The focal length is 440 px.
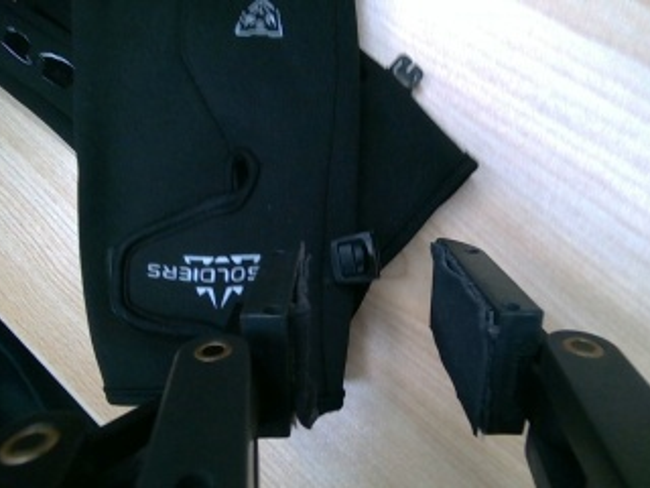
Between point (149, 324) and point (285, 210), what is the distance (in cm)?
5.5

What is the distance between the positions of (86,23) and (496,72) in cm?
14.1

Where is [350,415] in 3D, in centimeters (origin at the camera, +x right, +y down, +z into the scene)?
(0.9, 5.7, 14.7)

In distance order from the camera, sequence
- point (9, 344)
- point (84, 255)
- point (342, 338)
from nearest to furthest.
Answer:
1. point (342, 338)
2. point (84, 255)
3. point (9, 344)

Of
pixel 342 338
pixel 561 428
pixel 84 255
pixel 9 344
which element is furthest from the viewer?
pixel 9 344

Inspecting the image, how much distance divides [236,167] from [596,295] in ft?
0.393

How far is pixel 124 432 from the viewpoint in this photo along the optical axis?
0.063 m

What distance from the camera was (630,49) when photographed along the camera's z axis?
14.0 centimetres

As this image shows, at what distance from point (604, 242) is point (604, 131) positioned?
3.6 centimetres

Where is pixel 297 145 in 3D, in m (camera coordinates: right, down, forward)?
(-0.008, -0.030, 0.137)

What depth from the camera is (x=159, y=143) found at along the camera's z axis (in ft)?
0.471

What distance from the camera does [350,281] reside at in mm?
126

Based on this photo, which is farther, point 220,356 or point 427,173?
point 427,173

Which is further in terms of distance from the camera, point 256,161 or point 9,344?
point 9,344

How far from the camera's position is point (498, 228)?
0.144m

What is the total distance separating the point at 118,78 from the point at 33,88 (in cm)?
4.6

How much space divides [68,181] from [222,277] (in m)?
0.098

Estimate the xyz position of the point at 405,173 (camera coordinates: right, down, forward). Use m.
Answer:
(0.026, -0.023, 0.144)

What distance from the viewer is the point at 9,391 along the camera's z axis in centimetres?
19.4

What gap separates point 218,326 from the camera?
0.122 m

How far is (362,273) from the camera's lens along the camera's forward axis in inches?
5.09

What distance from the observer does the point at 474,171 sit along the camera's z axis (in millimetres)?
145

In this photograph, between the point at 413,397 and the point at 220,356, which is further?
the point at 413,397
